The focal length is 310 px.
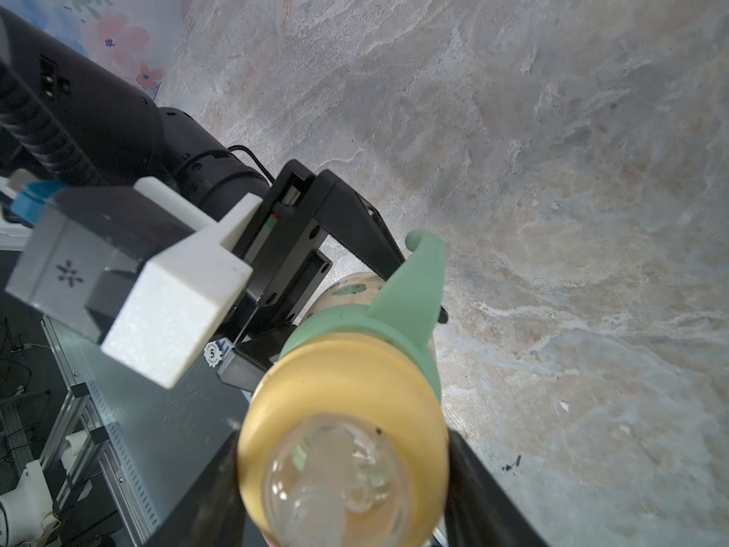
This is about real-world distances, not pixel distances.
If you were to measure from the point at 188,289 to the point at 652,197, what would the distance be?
0.335 m

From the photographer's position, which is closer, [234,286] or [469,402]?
[234,286]

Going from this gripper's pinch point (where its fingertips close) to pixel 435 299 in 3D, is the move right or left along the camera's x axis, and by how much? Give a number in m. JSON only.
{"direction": "right", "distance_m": 0.028}

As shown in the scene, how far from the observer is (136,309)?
71 mm

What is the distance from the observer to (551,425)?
28.7 centimetres

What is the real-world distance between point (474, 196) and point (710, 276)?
18.4 cm

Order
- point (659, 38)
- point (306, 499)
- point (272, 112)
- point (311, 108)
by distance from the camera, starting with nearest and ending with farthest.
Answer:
point (306, 499)
point (659, 38)
point (311, 108)
point (272, 112)

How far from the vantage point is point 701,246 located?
24.3 centimetres

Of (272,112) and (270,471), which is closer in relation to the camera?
(270,471)

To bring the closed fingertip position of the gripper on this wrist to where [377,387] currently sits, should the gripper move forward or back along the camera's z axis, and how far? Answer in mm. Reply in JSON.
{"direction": "back", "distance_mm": 20}

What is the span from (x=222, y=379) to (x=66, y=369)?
0.839 metres

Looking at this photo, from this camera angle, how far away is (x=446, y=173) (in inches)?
12.68

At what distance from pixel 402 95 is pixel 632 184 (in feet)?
0.747

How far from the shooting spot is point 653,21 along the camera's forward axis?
0.828 feet

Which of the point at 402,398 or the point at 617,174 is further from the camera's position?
the point at 617,174

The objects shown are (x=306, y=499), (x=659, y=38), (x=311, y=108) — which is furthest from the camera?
(x=311, y=108)

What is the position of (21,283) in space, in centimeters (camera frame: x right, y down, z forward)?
(-8.0, 0.2, 6.8)

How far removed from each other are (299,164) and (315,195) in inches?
0.71

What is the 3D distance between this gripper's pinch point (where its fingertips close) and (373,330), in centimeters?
3.4

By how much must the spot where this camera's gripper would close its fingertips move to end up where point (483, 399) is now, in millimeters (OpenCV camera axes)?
(121, 67, 216)

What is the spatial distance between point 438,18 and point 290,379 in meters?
0.380

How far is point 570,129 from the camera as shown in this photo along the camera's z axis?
277 mm

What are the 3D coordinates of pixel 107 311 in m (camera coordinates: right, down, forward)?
(-0.061, 0.009, 0.071)

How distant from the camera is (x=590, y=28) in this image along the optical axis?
27.0 cm

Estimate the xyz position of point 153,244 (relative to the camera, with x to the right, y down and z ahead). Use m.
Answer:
(-0.051, -0.006, 0.072)

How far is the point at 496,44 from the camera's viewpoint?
0.985 feet

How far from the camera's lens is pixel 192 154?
0.553 ft
